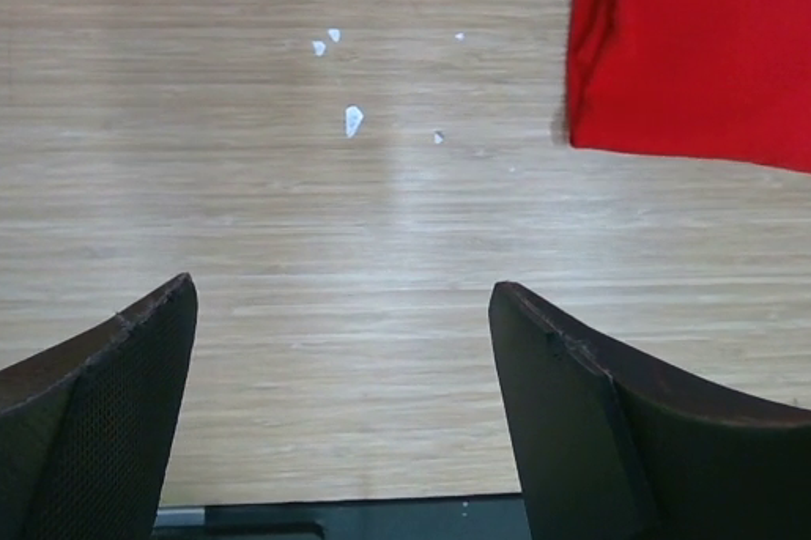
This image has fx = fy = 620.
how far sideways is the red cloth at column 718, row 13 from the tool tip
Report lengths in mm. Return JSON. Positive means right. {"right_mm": 188}
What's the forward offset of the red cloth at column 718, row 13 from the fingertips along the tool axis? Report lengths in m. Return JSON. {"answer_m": 0.199}
